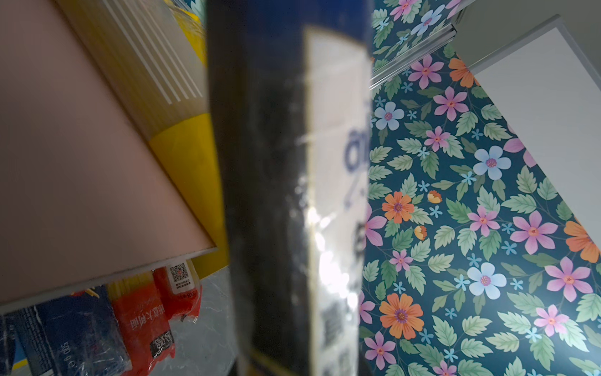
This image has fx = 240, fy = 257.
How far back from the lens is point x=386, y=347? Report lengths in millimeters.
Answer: Close to 704 mm.
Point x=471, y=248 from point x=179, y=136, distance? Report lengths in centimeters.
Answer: About 76.5 cm, straight-line.
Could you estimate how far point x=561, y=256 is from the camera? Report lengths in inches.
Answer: Estimated at 23.2 in.
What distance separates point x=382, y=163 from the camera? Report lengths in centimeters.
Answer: Looks like 74.0 cm.
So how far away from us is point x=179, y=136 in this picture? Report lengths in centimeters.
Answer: I'd say 13.8 cm.
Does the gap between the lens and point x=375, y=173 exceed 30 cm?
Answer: yes
